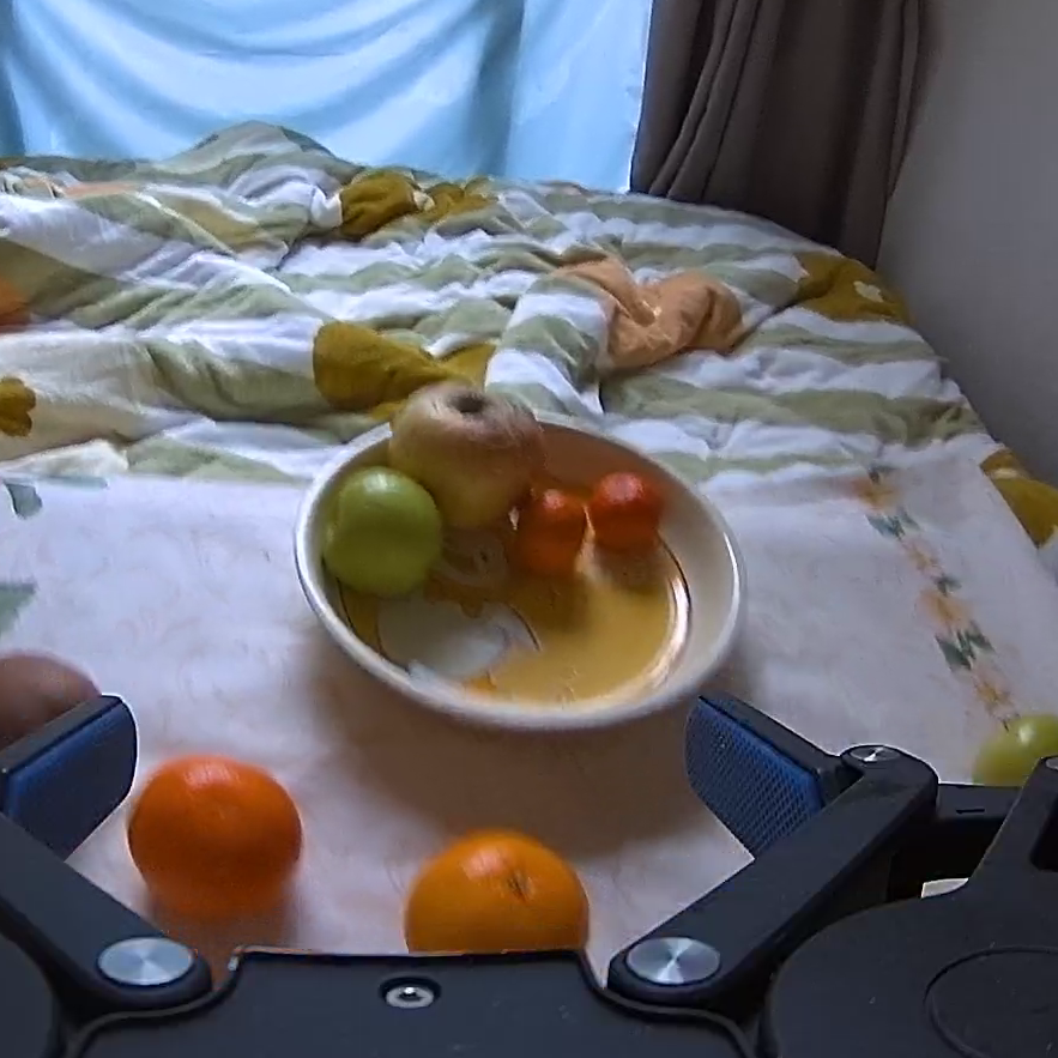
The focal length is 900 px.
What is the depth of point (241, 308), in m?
0.89
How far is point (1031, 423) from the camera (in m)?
0.97
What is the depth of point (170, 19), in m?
1.35
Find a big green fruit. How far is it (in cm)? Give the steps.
Location: (385, 521)
Endpoints: (374, 595), (395, 469)
Apparent size = sqrt((395 - 374)^2 + (595 - 469)^2) = 128 px
Actual size: about 5.3 cm
Distance = focal length * actual size / apparent size = 900 * 5.3 / 128 = 37.3 cm
